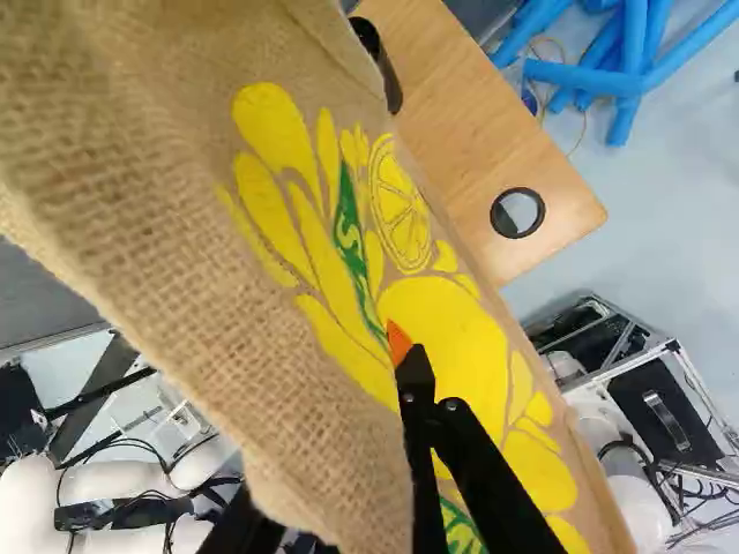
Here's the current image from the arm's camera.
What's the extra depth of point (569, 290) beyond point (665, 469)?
approx. 50.5 centimetres

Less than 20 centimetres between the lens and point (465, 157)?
no

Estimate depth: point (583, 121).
approx. 101.9 centimetres

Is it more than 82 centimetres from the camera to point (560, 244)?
no

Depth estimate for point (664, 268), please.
approx. 103.5 centimetres

